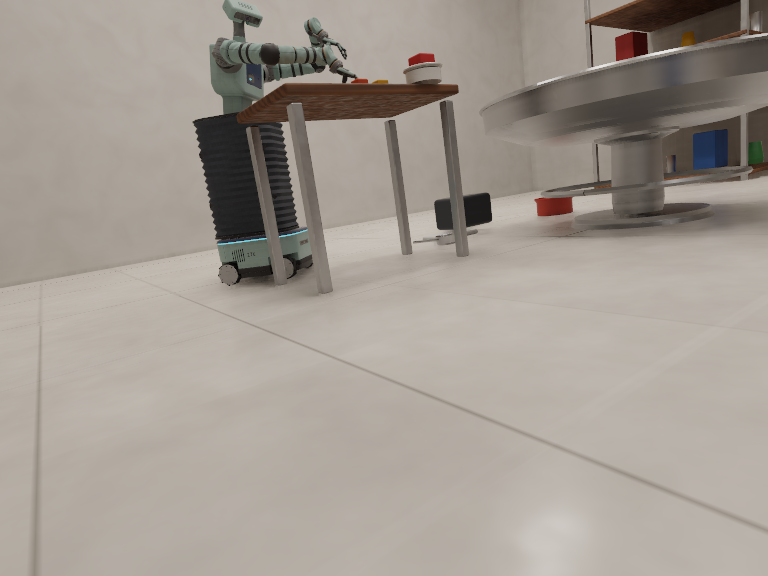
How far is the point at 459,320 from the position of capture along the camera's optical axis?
4.373 feet

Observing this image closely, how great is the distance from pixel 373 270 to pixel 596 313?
1343mm

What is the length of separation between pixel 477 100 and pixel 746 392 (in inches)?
312.74

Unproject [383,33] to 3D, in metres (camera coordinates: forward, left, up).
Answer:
(6.787, 0.007, 3.576)

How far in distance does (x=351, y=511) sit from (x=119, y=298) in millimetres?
2594

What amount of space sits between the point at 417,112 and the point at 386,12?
1401mm

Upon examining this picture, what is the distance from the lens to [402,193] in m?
2.74

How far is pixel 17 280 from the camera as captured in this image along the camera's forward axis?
464.2 centimetres

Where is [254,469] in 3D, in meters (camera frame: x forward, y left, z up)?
(0.717, 0.192, -0.270)

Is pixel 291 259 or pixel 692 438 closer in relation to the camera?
pixel 692 438

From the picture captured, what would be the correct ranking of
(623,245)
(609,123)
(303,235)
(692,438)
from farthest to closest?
(303,235) → (609,123) → (623,245) → (692,438)

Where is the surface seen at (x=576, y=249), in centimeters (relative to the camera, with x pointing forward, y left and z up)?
(218.1, -86.9, 17.4)

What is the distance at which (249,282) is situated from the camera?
2620mm

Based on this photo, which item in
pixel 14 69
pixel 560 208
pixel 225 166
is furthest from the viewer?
pixel 14 69

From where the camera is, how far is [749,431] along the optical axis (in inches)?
25.00

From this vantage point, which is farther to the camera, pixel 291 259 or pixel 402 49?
pixel 402 49

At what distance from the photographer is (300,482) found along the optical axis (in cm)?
66.7

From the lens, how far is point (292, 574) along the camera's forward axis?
1.649 feet

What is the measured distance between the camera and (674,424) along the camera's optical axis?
26.63 inches

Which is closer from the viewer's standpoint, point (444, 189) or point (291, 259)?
point (291, 259)

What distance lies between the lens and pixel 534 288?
5.158 feet

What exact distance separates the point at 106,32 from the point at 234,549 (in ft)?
19.20

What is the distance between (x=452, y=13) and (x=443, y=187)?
2665 mm
